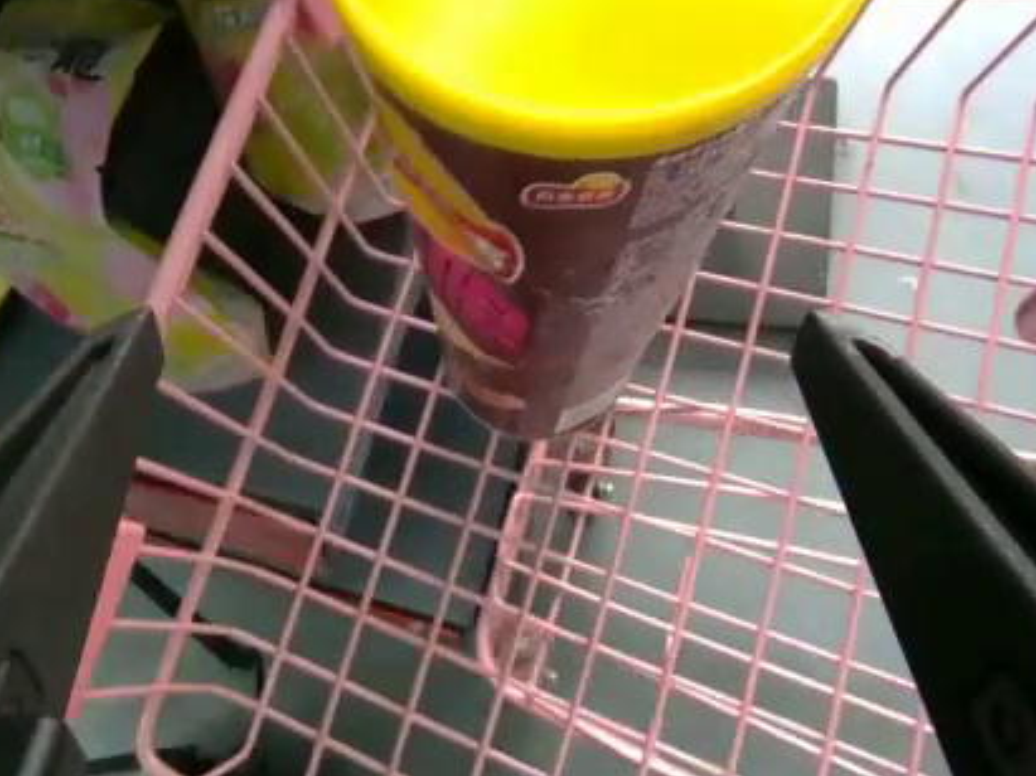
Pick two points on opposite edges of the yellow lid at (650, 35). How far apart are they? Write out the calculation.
Actual size: about 5.7 cm
Endpoints: (351, 35), (838, 35)
Size in pixels = 838 - 351 = 487 px
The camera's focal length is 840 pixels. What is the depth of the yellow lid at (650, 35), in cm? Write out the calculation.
Depth = focal length * actual size / size in pixels = 840 * 5.7 / 487 = 9.8 cm
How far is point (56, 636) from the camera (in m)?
0.088
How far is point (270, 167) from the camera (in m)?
0.417
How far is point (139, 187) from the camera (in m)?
0.487
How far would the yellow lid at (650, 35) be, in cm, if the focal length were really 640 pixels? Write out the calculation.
Depth = focal length * actual size / size in pixels = 640 * 5.7 / 487 = 7.5 cm
